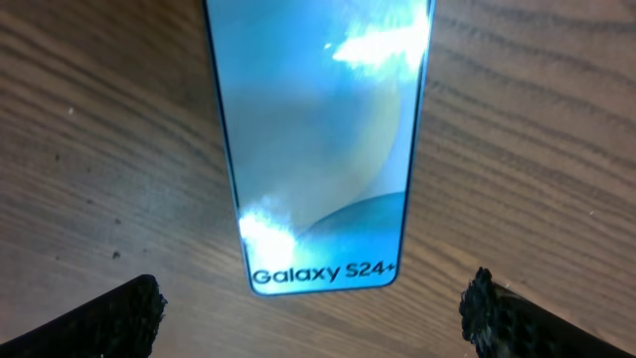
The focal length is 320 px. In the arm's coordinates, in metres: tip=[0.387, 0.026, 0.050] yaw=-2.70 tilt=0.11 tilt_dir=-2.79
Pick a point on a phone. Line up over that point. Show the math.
Phone: pixel (318, 139)
Going straight down, the gripper lands at: (305, 207)
Gap right in the picture ≈ 0.006 m
Gap up in the picture ≈ 0.031 m
Picture right, in the arm's axes = (cos(yaw), sin(yaw)) = (cos(-2.70), sin(-2.70)) = (-0.904, -0.427)
Picture up, in the arm's axes = (-sin(yaw), cos(yaw)) = (0.427, -0.904)
Move = gap right * picture right + gap up * picture up = 0.006 * (-0.904, -0.427) + 0.031 * (0.427, -0.904) = (0.008, -0.031) m
Target = tip + move = (0.387, 0.026) + (0.008, -0.031) = (0.395, -0.005) m
Distance to move = sqrt(0.008^2 + (-0.031)^2) = 0.032 m
Lined up before the move (within 0.02 m)? 0.032 >= 0.02, so no
